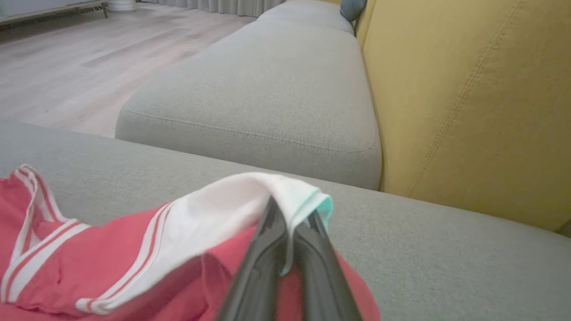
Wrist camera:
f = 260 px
Between pixel <384, 256> and pixel <243, 4>, the one closer to the camera is pixel <384, 256>.
Seen from the camera, pixel <391, 152> lies at a depth of 1.7 feet.
Between pixel <177, 0> and pixel <252, 91>, the more distant from the lens is pixel <177, 0>.
Pixel <100, 16> is at a depth of 8.5 feet.
Pixel <16, 6> lies at roughly 5.7 feet from the camera.
